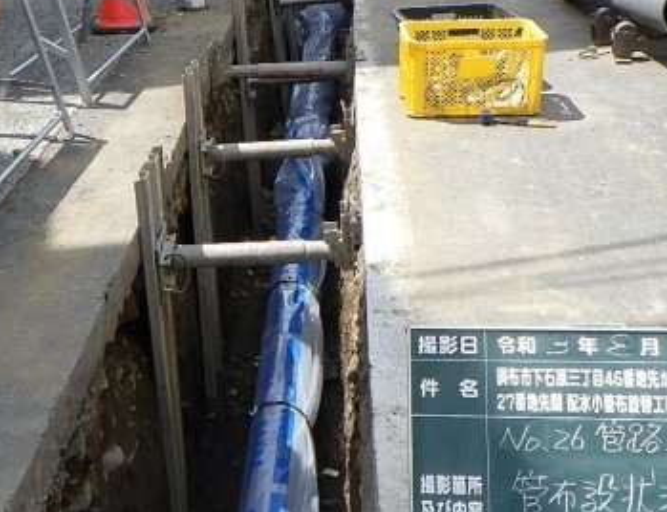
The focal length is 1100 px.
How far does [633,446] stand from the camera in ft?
7.96

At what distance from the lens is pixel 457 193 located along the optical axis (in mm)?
4524

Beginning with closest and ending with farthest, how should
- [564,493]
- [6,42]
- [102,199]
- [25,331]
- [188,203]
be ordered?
[564,493]
[25,331]
[102,199]
[188,203]
[6,42]

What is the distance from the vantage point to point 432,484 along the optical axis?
2426 millimetres

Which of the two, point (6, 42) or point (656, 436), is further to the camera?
point (6, 42)

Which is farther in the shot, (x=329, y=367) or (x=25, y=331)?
(x=329, y=367)

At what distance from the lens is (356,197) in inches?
190

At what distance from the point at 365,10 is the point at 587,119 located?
283 centimetres

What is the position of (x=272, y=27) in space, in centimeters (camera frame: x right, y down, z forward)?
(-58, -218, 1038)

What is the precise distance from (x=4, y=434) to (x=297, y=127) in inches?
213

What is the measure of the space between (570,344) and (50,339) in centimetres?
191

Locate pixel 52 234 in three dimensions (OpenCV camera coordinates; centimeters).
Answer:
(-117, -9, 449)

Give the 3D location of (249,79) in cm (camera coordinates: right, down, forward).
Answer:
(-57, -120, 735)

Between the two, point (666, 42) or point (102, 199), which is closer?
point (102, 199)

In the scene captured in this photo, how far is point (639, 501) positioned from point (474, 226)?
1.94 m

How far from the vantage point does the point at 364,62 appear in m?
6.45

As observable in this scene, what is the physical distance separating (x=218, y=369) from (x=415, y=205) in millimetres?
2047

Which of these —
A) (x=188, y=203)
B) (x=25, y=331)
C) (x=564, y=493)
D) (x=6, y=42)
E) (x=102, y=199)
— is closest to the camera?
(x=564, y=493)

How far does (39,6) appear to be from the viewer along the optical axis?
857cm

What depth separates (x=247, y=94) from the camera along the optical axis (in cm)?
801

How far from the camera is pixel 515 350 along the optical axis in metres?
2.48

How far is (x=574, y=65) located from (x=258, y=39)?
4.16m

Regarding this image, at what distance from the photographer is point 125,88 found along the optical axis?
6.46 meters
